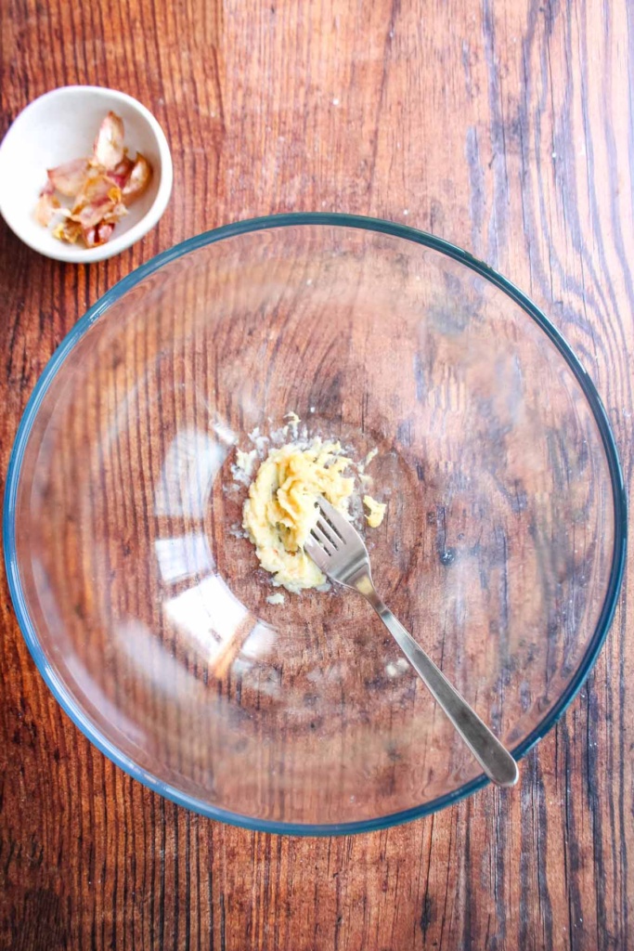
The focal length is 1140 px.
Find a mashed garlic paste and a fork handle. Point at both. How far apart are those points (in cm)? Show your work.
Mashed garlic paste: at (295, 508), depth: about 58.6 cm
Fork handle: at (448, 698), depth: about 53.2 cm
Gap across the image: about 11.3 cm
Depth gap = 58.6 - 53.2 = 5.4 cm
Distance = sqrt(gap across the image^2 + depth gap^2) = sqrt(11.3^2 + 5.4^2) = 12.5 cm
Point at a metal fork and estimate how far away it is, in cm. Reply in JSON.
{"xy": [355, 575], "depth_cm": 58.2}
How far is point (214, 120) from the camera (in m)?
0.581
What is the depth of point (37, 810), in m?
0.575
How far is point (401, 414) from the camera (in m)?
0.586
